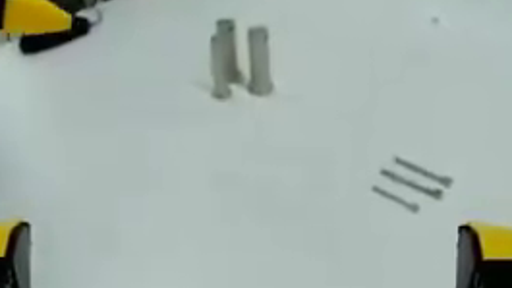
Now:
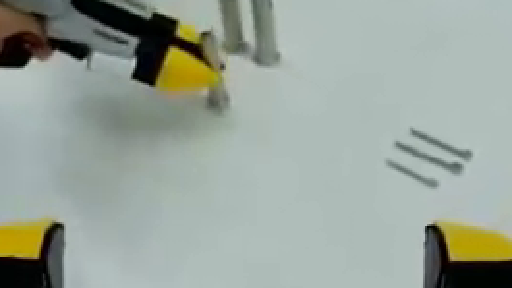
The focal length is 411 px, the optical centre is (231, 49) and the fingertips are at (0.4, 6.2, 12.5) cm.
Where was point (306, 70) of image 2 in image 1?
[296, 99]
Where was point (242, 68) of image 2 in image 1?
[236, 96]
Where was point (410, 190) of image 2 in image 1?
[394, 214]
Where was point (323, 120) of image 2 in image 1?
[312, 148]
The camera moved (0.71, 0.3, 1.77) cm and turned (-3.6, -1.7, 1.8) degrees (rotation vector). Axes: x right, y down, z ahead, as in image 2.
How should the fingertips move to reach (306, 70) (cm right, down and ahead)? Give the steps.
Same point in image 1: (296, 99)
Lens distortion: small
Without the rotation = (296, 99) rotated by (3.6, 1.7, -1.8) degrees = (309, 71)
Parallax in x = 309 - 306 = 3 px, too small to triangulate
Depth: about 36.6 cm
Right of the camera = (x - centre x) * depth / focal length = (306 - 231) * 36.6 / 411 = 6.7 cm
Down from the camera = (y - centre y) * depth / focal length = (70 - 49) * 36.6 / 411 = 1.9 cm
From the fingertips = (right, down, depth) - fingertips = (6.7, 1.9, 36.6) - (0.4, 6.2, 12.5) = (6.3, -4.3, 24.1) cm
Between the fingers? no
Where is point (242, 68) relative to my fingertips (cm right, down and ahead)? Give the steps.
Same point in image 1: (236, 96)
Lens distortion: small
Without the rotation = (236, 96) rotated by (3.6, 1.7, -1.8) degrees = (249, 70)
Parallax in x = 249 - 242 = 7 px, too small to triangulate
Depth: about 38.1 cm
Right of the camera = (x - centre x) * depth / focal length = (242 - 231) * 38.1 / 411 = 1.0 cm
Down from the camera = (y - centre y) * depth / focal length = (68 - 49) * 38.1 / 411 = 1.8 cm
From the fingertips = (right, down, depth) - fingertips = (1.0, 1.8, 38.1) - (0.4, 6.2, 12.5) = (0.6, -4.4, 25.6) cm
Between the fingers? no
